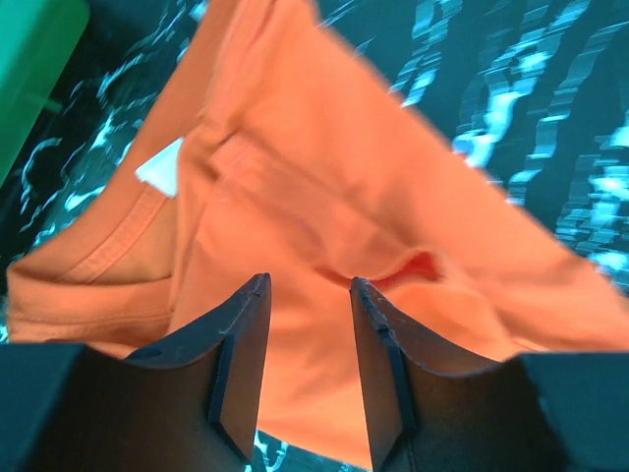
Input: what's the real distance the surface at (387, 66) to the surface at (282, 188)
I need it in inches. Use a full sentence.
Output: The estimated distance from the surface at (282, 188) to the surface at (387, 66) is 3.6 in.
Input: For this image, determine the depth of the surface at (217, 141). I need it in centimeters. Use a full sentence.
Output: Seen from the camera, the surface at (217, 141) lies at a depth of 19.1 cm.
